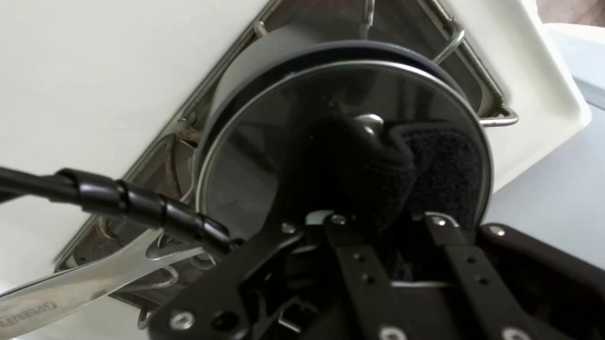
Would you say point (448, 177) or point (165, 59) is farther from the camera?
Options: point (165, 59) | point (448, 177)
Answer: point (165, 59)
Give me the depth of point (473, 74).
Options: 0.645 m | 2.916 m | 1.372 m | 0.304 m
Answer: 0.304 m
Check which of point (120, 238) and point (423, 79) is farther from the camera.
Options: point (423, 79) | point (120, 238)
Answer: point (120, 238)
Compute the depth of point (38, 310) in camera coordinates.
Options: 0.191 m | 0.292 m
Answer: 0.191 m
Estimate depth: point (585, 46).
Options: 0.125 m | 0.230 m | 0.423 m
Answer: 0.423 m
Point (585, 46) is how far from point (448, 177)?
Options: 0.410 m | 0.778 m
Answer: 0.410 m
